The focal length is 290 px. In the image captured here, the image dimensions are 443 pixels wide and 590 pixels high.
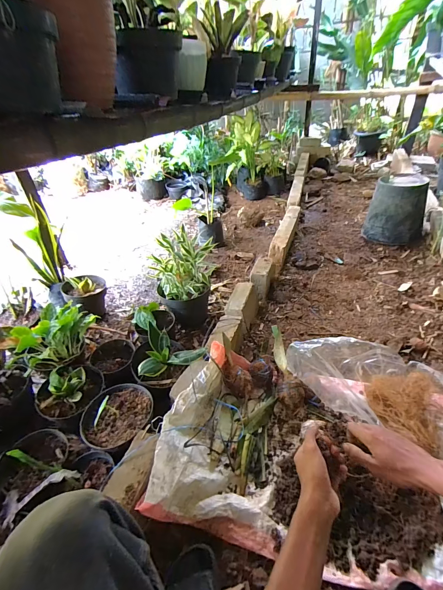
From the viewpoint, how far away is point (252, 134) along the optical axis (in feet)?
7.241

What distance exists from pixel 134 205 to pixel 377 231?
6.267 feet

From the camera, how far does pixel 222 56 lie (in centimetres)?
117.9

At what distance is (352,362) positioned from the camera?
90.4 centimetres

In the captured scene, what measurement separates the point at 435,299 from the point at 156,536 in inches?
51.23

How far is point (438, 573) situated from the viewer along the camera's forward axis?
1.819ft

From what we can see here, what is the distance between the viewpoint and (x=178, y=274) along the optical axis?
1128 mm

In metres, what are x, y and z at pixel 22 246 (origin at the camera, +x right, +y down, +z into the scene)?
(-0.773, -0.189, 1.120)

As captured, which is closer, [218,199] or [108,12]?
[108,12]

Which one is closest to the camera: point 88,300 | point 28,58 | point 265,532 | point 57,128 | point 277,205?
point 28,58

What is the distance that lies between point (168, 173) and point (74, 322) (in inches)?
74.63

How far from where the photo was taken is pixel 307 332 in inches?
45.22

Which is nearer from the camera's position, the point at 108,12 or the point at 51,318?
the point at 108,12

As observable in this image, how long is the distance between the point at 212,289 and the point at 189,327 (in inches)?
11.32

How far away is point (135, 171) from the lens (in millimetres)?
2527

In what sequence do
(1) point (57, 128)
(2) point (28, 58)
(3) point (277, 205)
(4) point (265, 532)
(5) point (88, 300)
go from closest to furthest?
(2) point (28, 58), (1) point (57, 128), (4) point (265, 532), (5) point (88, 300), (3) point (277, 205)

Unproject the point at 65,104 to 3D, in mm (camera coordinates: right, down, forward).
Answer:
(-258, -314, 474)

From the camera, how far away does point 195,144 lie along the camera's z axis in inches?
97.10

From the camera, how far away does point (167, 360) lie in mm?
907

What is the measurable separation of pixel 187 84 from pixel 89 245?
136.9 centimetres

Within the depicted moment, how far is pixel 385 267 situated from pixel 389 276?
3.85 inches

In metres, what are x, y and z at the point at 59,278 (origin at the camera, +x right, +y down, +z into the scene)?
(-0.730, -0.073, 1.300)

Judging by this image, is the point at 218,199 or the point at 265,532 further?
the point at 218,199
